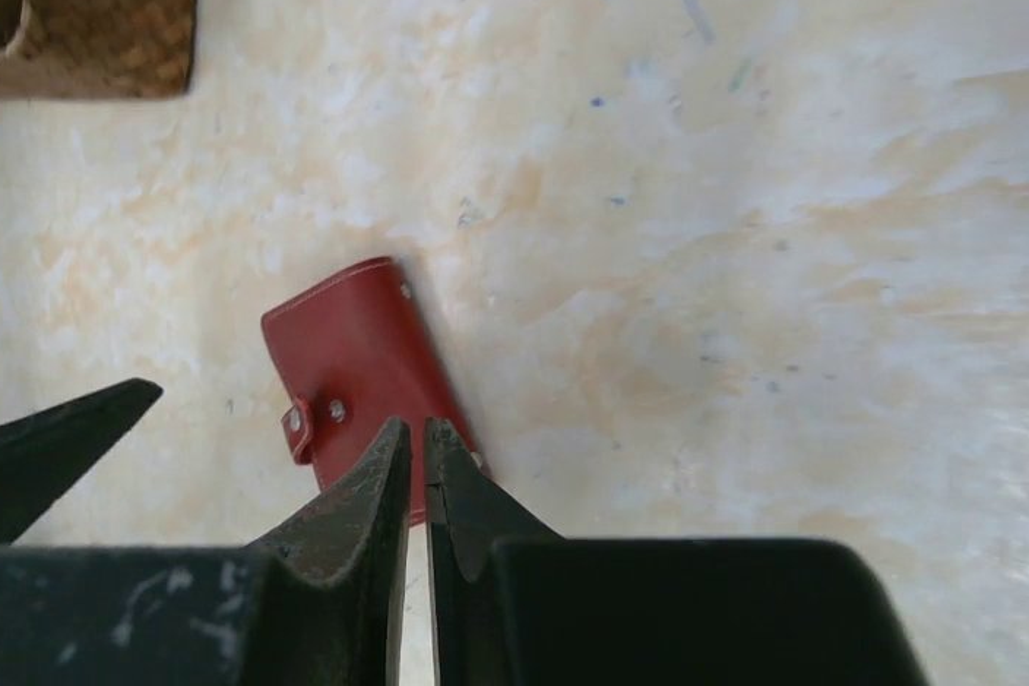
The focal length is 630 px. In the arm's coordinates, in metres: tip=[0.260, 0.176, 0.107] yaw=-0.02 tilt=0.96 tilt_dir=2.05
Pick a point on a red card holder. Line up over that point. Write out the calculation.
Red card holder: pixel (351, 350)
Where the gripper would land: (572, 381)
Gap right in the picture: about -0.088 m
Gap up in the picture: about 0.007 m
Picture right, in the arm's axes = (cos(yaw), sin(yaw)) = (cos(-0.02), sin(-0.02)) = (1.000, -0.020)
Picture up, in the arm's axes = (-sin(yaw), cos(yaw)) = (0.020, 1.000)
Move = gap right * picture right + gap up * picture up = -0.088 * (1.000, -0.020) + 0.007 * (0.020, 1.000) = (-0.088, 0.009) m
Target = tip + move = (0.260, 0.176) + (-0.088, 0.009) = (0.172, 0.185) m
Distance to move = sqrt((-0.088)^2 + 0.009^2) = 0.088 m
Lined up to begin with (within 0.02 m)? 0.088 >= 0.02, so no
